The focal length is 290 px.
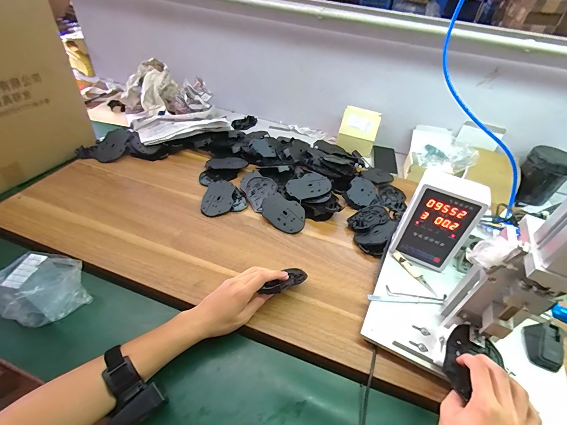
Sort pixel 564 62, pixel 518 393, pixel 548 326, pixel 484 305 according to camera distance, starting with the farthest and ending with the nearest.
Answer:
pixel 564 62 → pixel 548 326 → pixel 484 305 → pixel 518 393

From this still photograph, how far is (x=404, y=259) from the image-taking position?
1.933ft

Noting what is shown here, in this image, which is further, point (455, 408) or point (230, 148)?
point (230, 148)

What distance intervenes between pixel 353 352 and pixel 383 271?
173mm

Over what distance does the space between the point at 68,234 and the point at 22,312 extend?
7.09 inches

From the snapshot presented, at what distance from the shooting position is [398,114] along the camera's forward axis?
1.02 metres

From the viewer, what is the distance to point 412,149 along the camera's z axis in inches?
37.46

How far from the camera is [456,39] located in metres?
0.77

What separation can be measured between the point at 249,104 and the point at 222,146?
0.87 metres

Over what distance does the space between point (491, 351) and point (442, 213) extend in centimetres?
22.3

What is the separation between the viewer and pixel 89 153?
794mm

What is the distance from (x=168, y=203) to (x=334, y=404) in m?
0.53

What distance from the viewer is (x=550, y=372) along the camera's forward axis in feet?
1.48

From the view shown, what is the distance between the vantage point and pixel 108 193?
685 mm

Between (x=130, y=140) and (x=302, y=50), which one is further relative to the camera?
(x=302, y=50)

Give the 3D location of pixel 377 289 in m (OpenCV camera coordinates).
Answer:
(0.174, 0.144, 0.540)

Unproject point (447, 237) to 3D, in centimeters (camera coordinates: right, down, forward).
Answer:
(30.3, 4.6, 53.6)

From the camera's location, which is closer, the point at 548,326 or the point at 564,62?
the point at 548,326

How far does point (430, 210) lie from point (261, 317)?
356mm

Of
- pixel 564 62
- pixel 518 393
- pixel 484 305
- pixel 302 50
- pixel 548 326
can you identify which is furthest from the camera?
pixel 302 50

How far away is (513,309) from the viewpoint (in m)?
0.37

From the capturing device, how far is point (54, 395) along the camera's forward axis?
374 mm

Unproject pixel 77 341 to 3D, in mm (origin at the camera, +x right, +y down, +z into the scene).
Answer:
(-341, 215, 482)
